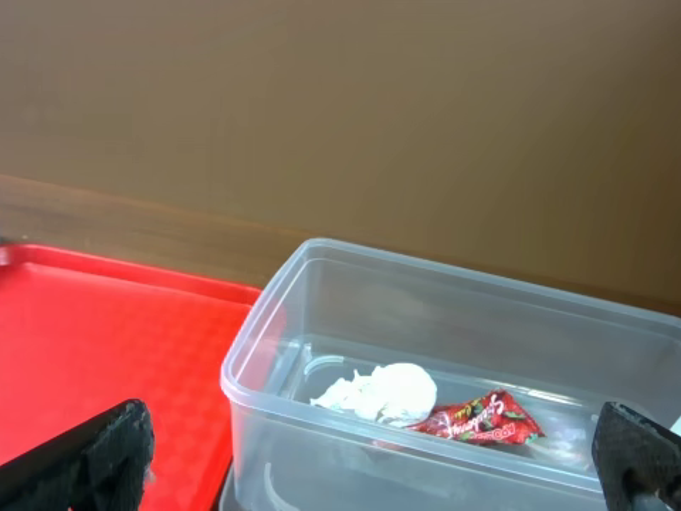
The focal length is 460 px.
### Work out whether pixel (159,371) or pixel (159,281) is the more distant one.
pixel (159,281)

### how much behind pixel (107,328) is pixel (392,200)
about 21.6 cm

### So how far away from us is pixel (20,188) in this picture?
about 62.6 cm

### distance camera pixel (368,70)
about 54.4 cm

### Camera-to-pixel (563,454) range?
about 32.5 cm

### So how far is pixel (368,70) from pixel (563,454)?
about 44.6 cm

